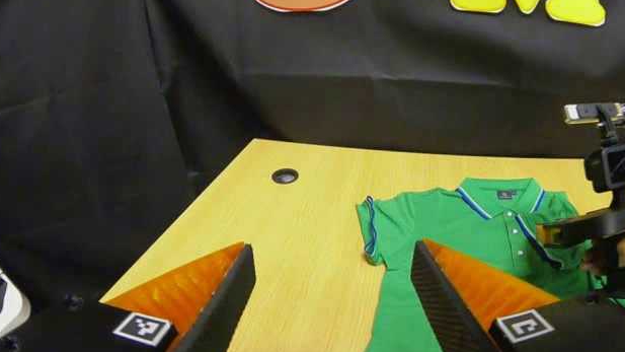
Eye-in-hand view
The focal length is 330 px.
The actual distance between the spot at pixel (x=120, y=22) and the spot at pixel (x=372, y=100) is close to 59.2 cm.
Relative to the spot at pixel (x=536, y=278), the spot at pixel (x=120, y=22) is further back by 18.7 cm.
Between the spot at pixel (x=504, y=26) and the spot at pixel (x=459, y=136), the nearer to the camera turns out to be the spot at pixel (x=504, y=26).
